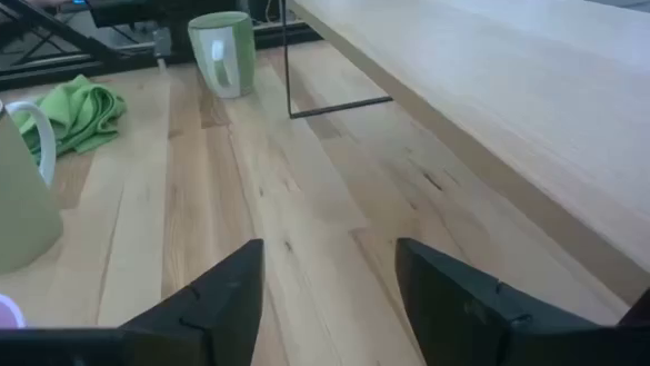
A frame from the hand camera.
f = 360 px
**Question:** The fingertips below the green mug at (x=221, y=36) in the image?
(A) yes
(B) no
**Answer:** (A) yes

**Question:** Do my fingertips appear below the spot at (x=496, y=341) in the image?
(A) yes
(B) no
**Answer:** (B) no

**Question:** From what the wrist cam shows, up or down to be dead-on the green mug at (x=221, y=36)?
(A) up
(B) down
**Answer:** (A) up

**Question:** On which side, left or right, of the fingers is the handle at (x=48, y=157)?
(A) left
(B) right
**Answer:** (A) left

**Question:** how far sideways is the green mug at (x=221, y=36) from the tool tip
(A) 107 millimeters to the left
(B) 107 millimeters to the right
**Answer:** (A) 107 millimeters to the left

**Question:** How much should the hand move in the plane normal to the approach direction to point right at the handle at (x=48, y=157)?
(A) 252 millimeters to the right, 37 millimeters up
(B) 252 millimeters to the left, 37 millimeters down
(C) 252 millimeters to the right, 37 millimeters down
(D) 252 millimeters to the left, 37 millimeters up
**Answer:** (B) 252 millimeters to the left, 37 millimeters down

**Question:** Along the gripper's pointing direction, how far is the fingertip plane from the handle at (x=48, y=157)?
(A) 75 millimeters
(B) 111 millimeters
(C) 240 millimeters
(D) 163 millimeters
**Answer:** (C) 240 millimeters

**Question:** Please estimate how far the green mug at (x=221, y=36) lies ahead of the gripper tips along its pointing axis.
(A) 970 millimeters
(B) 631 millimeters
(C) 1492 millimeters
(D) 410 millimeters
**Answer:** (D) 410 millimeters

